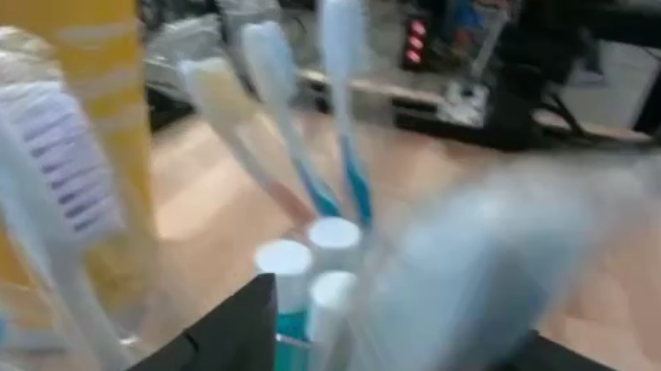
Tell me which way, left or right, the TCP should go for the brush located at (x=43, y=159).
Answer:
Should be left.
